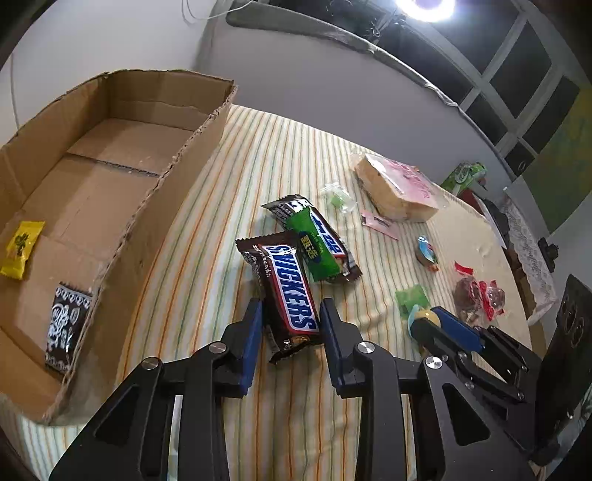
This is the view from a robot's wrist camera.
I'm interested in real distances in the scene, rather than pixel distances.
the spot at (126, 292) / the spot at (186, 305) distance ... 41 mm
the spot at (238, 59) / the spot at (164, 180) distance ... 682 mm
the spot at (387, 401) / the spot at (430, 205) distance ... 253 mm
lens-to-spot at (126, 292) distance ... 78 mm
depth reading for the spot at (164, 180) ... 83 mm
